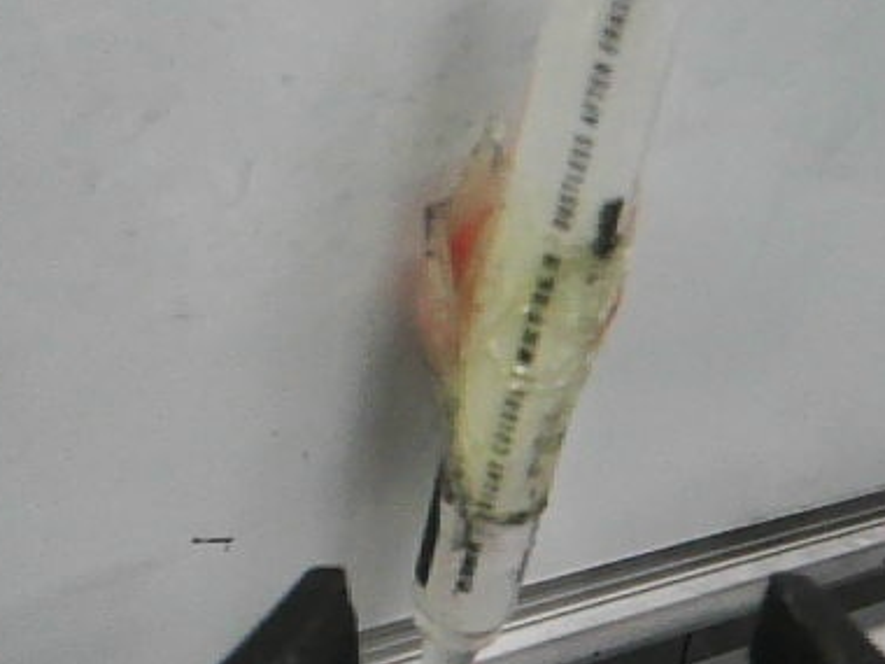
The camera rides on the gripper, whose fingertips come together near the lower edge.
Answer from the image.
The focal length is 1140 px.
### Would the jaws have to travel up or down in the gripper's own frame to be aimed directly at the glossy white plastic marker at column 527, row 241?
up

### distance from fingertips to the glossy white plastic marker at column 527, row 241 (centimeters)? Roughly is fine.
roughly 4cm

